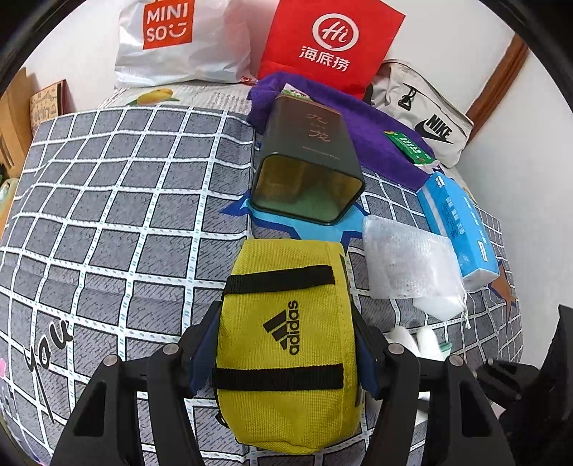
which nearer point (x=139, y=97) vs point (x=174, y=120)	Point (x=174, y=120).
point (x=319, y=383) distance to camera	79 millimeters.
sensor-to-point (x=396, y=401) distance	48 millimeters.
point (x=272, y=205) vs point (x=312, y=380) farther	Point (x=272, y=205).
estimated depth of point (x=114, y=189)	148 millimeters.
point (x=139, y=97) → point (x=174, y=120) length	143 millimeters.
